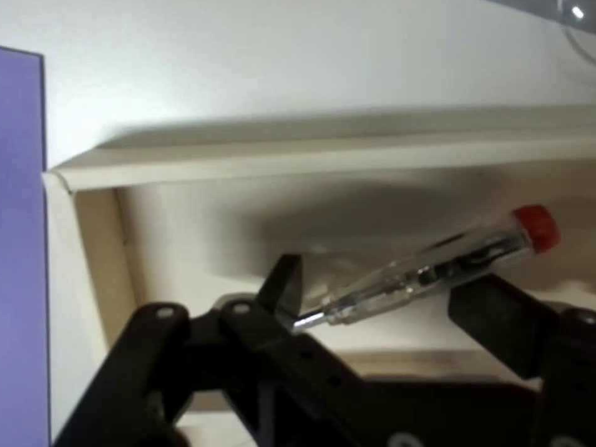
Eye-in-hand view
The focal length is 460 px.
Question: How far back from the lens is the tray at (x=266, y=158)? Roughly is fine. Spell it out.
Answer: twelve centimetres

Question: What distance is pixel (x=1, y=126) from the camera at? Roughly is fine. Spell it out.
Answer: fourteen centimetres

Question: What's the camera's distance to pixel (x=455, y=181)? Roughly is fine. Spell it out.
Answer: fifteen centimetres

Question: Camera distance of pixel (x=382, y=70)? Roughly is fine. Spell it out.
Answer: fourteen centimetres

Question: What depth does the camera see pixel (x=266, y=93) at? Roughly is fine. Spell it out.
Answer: fourteen centimetres

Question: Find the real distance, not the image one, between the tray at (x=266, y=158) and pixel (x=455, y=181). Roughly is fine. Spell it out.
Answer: six centimetres

